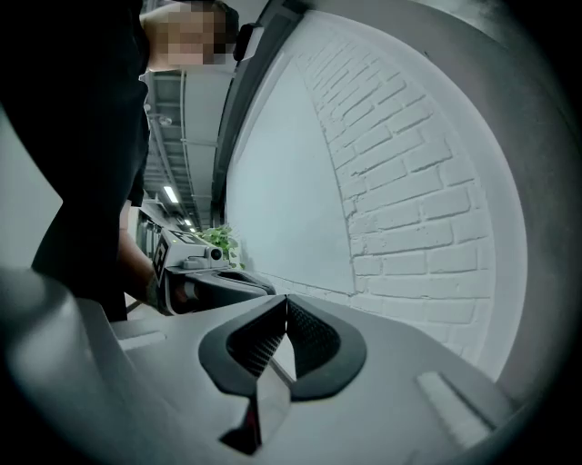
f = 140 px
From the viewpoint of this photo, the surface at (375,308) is 33.8 cm away.
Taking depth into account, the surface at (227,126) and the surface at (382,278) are 273.6 cm apart.
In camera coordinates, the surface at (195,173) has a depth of 246.2 cm.
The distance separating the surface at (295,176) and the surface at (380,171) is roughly 43.4 cm.
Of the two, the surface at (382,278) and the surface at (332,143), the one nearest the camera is the surface at (382,278).
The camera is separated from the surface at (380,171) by 32.8 cm.
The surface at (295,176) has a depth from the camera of 67.9 cm.
